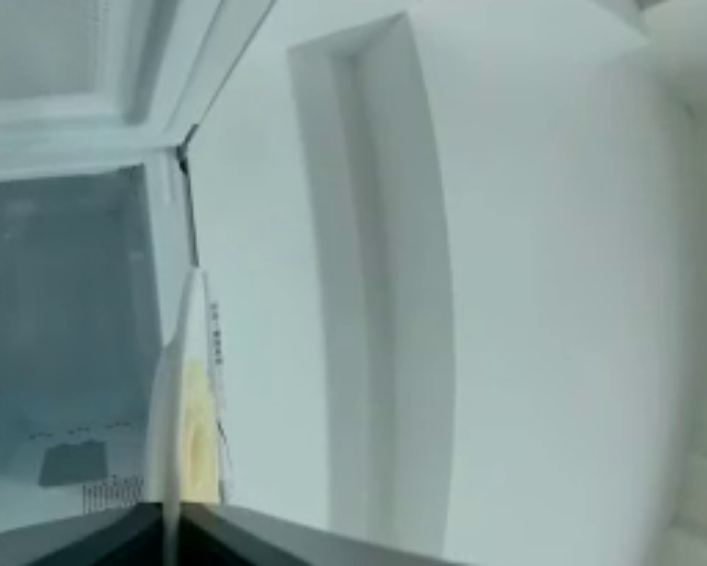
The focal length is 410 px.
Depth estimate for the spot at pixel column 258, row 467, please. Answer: 27.2 in
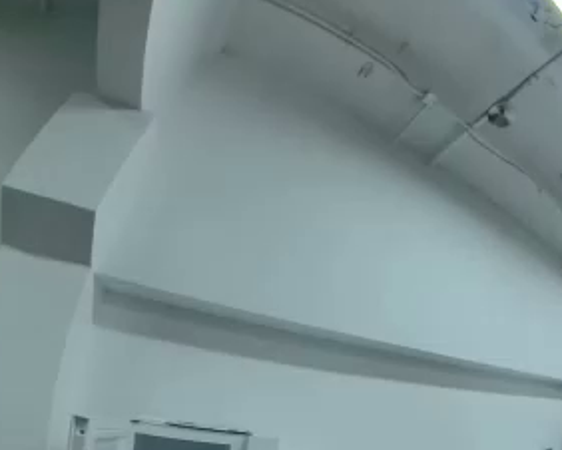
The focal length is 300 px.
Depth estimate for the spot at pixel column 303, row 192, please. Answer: 65.4 in
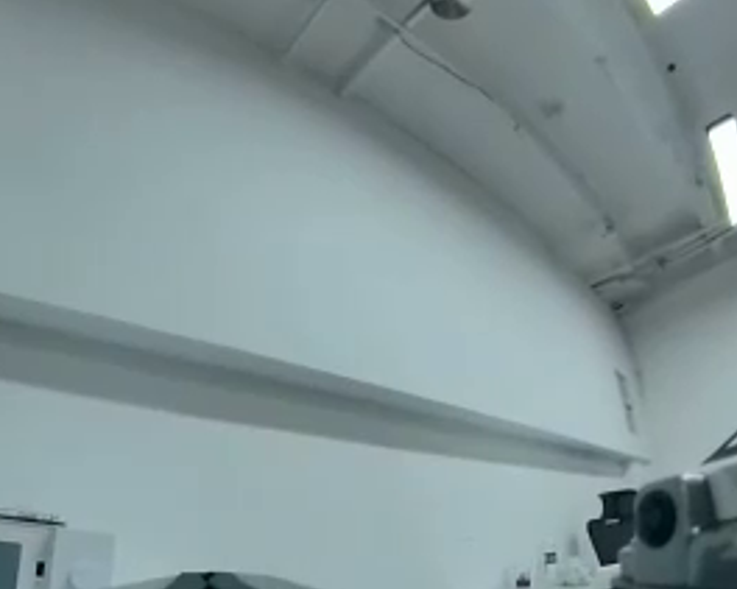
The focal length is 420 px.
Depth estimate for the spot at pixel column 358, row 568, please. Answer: 46.8 in
